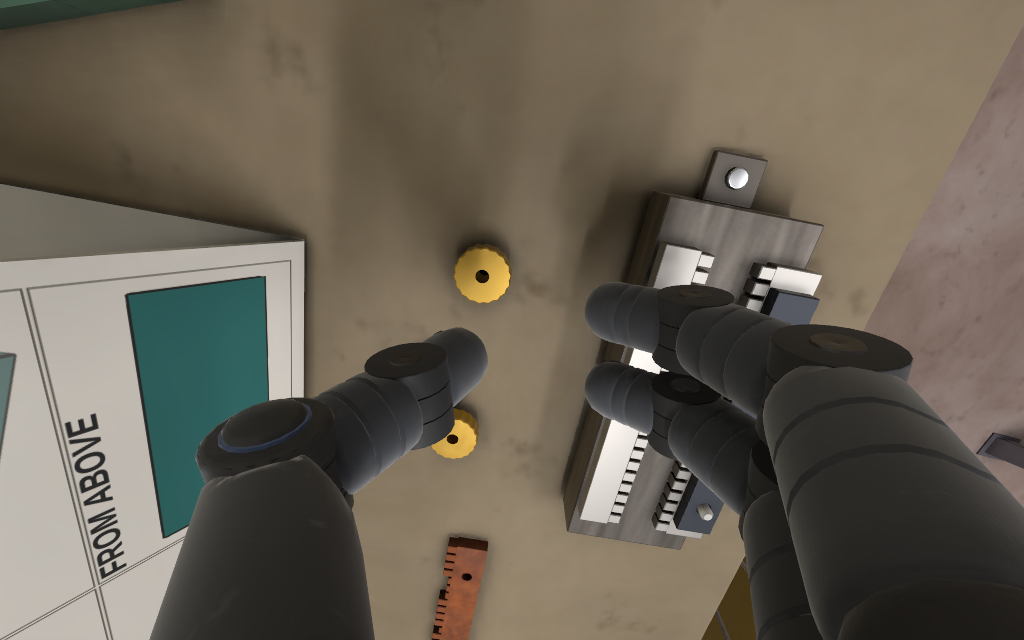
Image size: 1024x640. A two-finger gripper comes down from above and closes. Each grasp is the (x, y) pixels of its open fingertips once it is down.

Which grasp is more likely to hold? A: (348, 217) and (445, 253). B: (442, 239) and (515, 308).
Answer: B

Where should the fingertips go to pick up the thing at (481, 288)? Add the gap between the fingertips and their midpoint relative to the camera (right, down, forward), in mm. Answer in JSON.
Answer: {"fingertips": [[437, 252], [530, 286]], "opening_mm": 49, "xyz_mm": [-14, -25, 210]}

